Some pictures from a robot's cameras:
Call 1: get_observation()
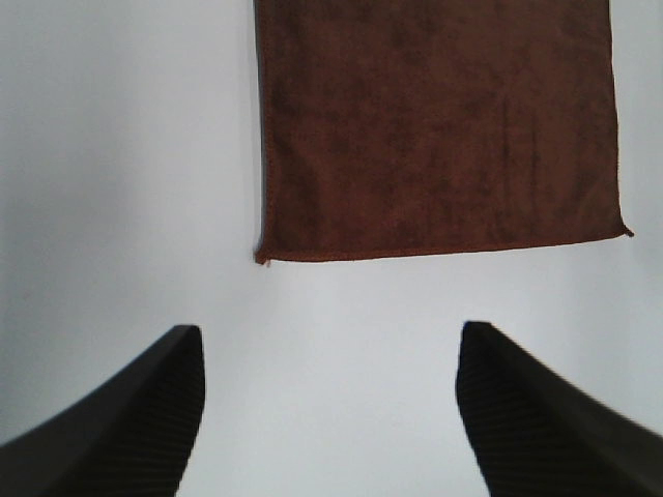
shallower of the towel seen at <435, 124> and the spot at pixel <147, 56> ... the spot at pixel <147, 56>
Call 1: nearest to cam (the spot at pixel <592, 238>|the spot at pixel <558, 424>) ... the spot at pixel <558, 424>
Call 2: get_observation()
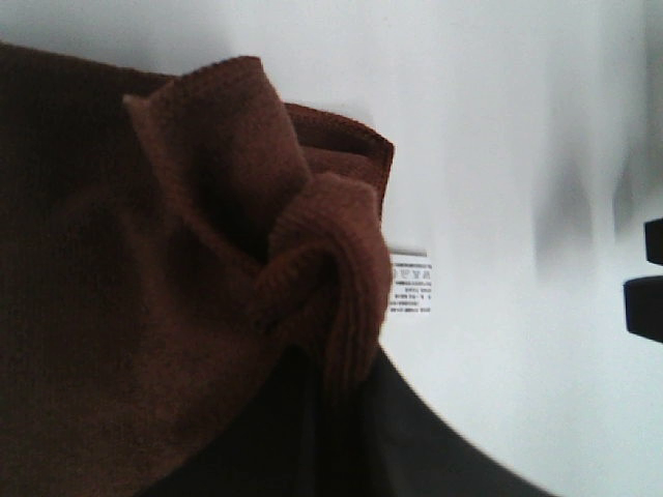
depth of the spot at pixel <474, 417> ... 24.8 cm
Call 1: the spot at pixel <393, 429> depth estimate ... 29.8 cm
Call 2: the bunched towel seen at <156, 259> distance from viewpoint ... 15.6 cm
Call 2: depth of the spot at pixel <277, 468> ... 6.5 cm
